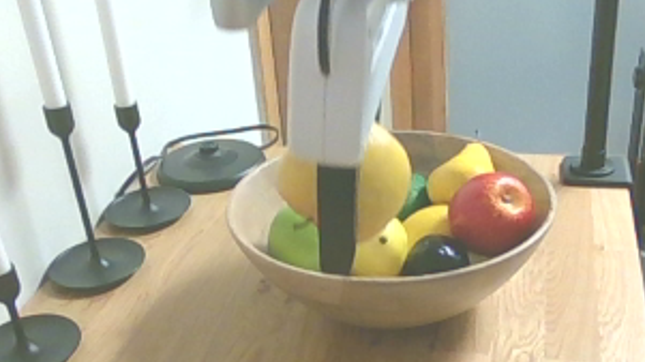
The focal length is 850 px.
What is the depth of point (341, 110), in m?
0.386
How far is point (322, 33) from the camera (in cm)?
36.4
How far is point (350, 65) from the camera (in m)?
0.377
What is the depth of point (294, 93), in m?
0.386
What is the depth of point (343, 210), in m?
0.477
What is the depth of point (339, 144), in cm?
39.4
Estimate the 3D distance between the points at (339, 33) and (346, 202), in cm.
12.3
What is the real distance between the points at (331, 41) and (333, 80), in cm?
1.9
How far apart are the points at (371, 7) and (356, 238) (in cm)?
15.2
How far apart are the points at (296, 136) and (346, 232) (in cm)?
10.5
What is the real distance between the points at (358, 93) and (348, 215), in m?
0.111
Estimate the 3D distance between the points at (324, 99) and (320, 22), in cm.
3.7
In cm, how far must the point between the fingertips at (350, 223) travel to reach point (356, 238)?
4.8
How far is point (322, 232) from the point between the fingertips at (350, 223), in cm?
4.9
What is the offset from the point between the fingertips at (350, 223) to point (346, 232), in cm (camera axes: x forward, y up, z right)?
-5.0, -0.5, -0.3
